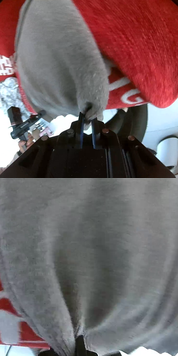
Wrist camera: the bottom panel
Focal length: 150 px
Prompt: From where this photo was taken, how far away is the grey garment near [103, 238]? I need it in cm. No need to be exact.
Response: 11 cm

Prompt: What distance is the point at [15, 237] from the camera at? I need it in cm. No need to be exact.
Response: 8 cm

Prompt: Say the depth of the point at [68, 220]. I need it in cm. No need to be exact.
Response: 9 cm

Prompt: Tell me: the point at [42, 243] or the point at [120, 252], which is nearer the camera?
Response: the point at [42, 243]

